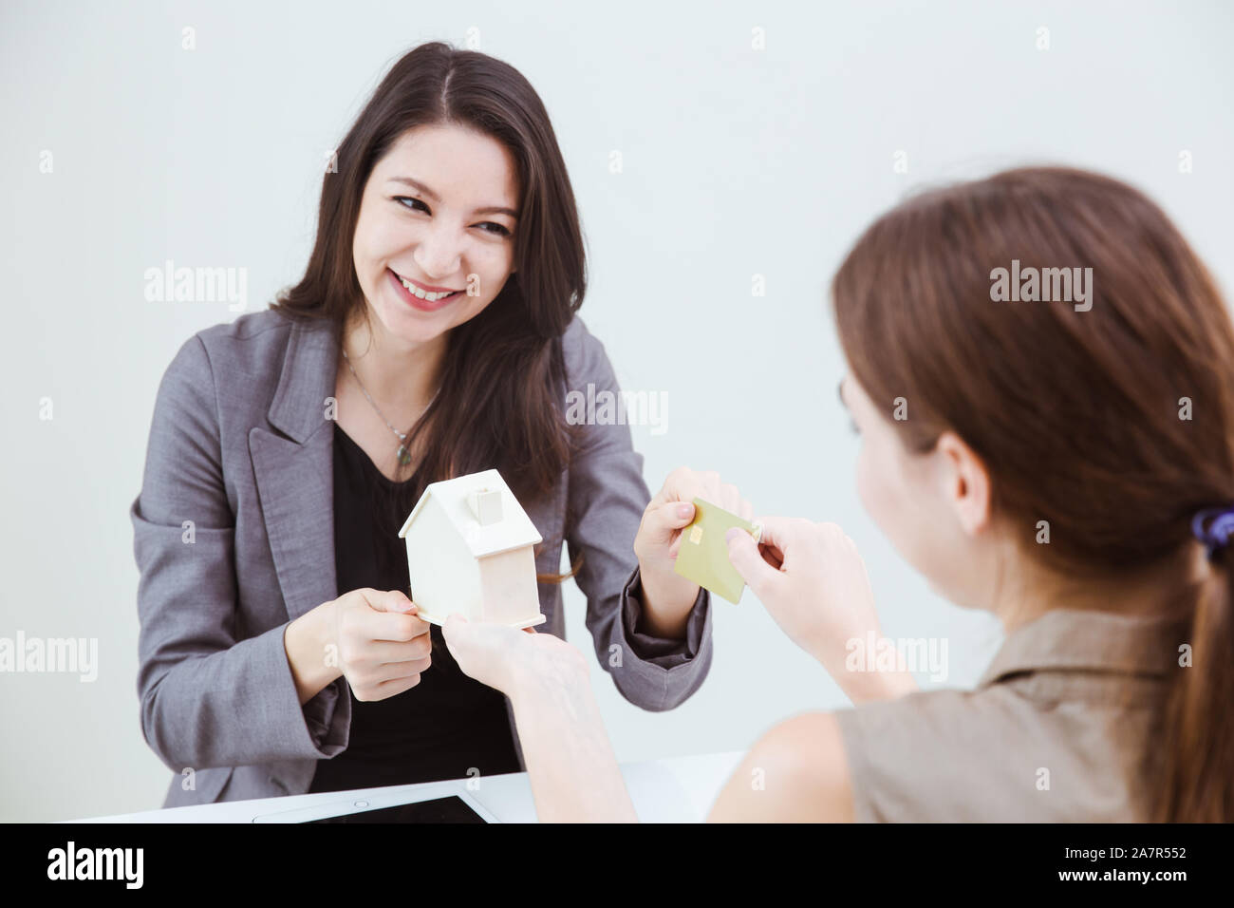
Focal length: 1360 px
**Find the real distance, not the image one, between the white model house at x=473, y=553 and the tablet at x=389, y=812. No need to be exact.**
That's roughly 20 centimeters.

**Which is nearer to the camera, would you say: the tablet or the smiling woman at x=361, y=451?**
Closer: the tablet

**Tell me how wide the white model house is. No need to be exact.**
Close to 8 centimeters.

**Do you know how wide the smiling woman at x=361, y=451 is? No need to be exact.**
44 centimeters wide.

**camera to the gold credit card at x=712, y=550 distance pls
No need to be exact.**
Estimated at 95 centimeters.

